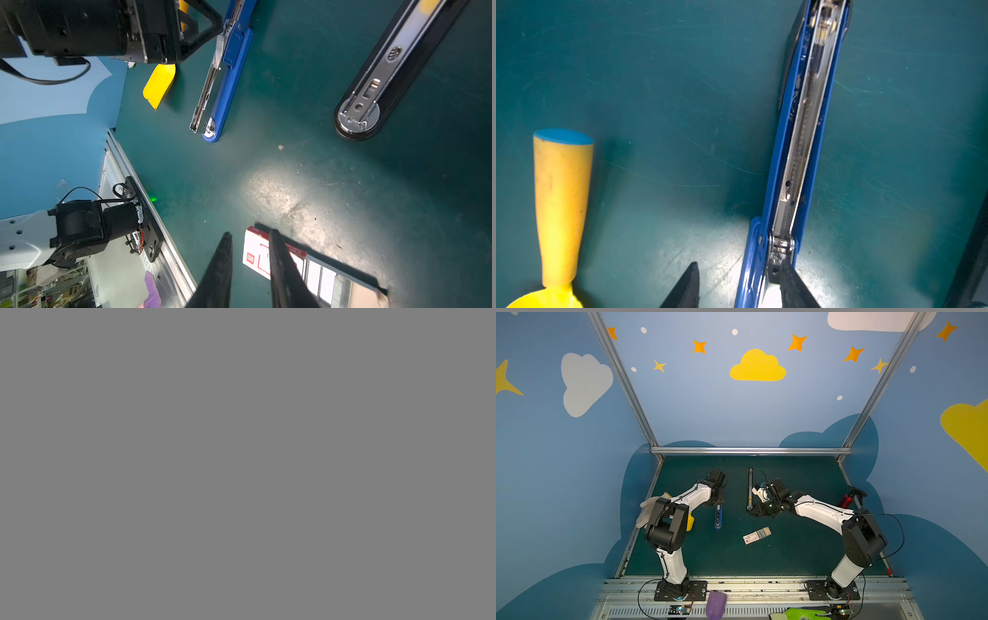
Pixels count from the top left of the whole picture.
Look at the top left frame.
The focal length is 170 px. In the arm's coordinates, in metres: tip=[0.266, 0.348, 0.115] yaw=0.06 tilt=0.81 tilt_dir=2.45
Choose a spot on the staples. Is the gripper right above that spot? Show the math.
Staples: at (316, 277)
Spot straight below the gripper: (305, 197)
Offset right in the image ~ 0.010 m
Offset up in the image ~ -0.068 m
Image right, in the arm's axes = (cos(yaw), sin(yaw)) = (cos(0.06), sin(0.06)) = (0.998, 0.060)
Image up, in the arm's axes = (-sin(yaw), cos(yaw)) = (-0.060, 0.998)
Move = offset right * image right + offset up * image up = 0.010 * (0.998, 0.060) + (-0.068) * (-0.060, 0.998) = (0.014, -0.067) m
Target = tip + move = (0.266, 0.348) + (0.014, -0.067) = (0.280, 0.281) m
Length of the move = sqrt(0.014**2 + (-0.067)**2) = 0.068 m
Lined up (within 0.02 m)? 0.068 >= 0.02, so no
